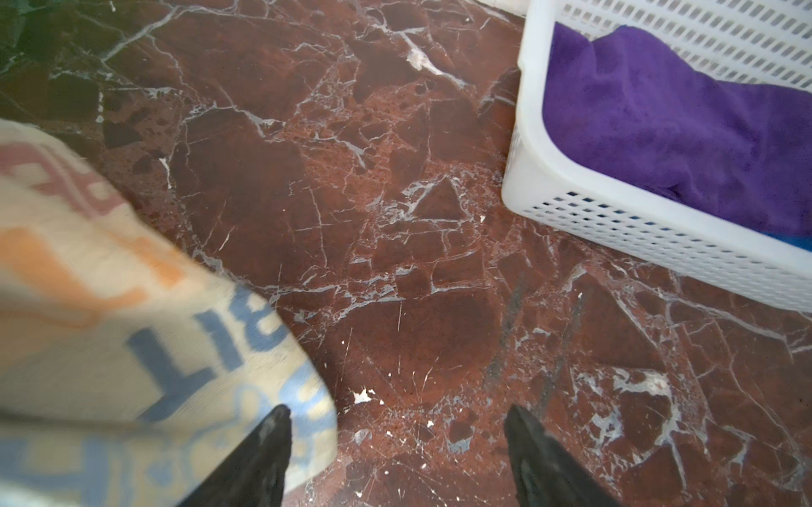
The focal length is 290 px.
gripper lateral delta to the dark purple towel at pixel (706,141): 0.275 m to the right.
the dark purple towel along-axis offset from the jaw tips: 0.201 m.
the dark purple towel up/down from approach axis (gripper frame): 0.058 m up.
